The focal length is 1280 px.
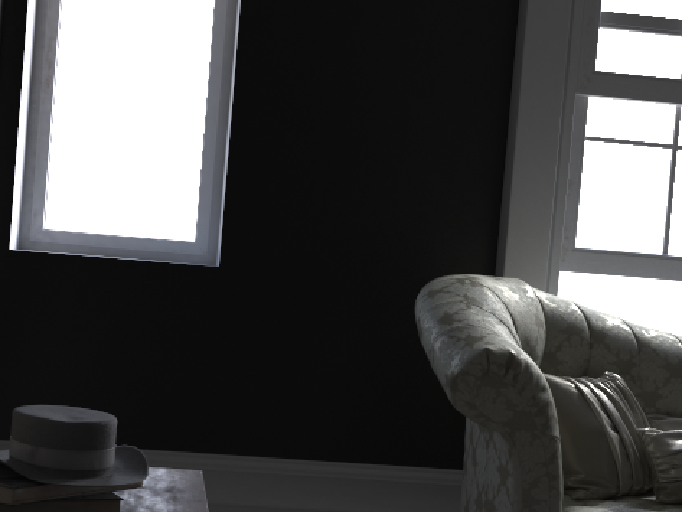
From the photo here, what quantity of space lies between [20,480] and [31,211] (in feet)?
11.8

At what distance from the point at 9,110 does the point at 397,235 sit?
1619 millimetres

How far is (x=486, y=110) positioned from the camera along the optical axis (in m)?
5.28

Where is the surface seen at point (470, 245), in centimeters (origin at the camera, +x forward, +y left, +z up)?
(527, -53, 4)

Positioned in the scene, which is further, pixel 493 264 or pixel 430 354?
pixel 493 264

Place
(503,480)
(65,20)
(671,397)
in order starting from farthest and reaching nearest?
(65,20) > (671,397) > (503,480)

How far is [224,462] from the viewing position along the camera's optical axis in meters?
5.13

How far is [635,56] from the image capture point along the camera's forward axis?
17.3ft

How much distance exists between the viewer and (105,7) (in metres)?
5.40

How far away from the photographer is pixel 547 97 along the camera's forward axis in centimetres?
517

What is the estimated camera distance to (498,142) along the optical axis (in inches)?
208

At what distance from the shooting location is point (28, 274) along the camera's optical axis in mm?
5034

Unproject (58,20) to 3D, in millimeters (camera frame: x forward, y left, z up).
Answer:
(5337, 1174, 975)

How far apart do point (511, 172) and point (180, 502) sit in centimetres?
329

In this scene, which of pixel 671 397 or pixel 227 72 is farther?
pixel 227 72

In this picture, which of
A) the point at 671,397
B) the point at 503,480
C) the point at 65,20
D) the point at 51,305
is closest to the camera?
the point at 503,480

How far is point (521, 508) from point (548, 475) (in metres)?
0.12

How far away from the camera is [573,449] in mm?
4128

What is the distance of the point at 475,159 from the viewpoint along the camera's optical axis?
5273 mm

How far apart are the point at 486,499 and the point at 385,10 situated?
2223 millimetres

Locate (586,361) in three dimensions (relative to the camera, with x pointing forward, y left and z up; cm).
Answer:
(458, -88, -38)

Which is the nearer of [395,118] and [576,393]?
[576,393]

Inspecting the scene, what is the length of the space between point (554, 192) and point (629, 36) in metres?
0.71
